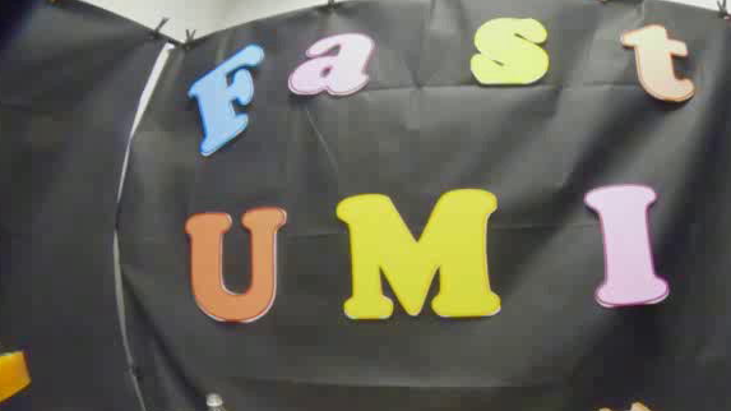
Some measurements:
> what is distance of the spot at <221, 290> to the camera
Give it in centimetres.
101.6 cm
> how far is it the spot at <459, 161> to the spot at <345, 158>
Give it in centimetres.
27.5 cm
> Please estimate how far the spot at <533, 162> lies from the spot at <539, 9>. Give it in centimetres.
54.0 cm
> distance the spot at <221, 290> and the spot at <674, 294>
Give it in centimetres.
111.5 cm
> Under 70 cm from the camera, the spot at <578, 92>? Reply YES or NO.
NO
